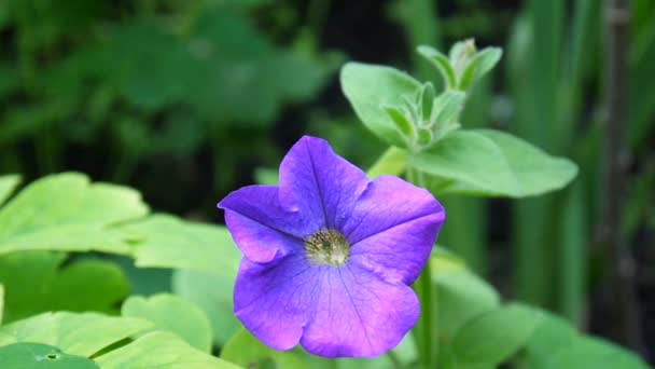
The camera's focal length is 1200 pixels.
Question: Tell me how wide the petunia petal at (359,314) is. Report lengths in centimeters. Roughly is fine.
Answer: 3cm

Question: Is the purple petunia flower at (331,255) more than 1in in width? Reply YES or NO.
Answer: YES

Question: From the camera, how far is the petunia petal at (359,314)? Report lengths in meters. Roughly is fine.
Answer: 0.32m

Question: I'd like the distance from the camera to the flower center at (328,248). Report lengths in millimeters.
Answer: 344mm

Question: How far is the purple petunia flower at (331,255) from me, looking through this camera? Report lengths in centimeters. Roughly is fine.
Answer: 34cm

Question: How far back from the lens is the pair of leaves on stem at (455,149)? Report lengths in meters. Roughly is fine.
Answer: 0.36m

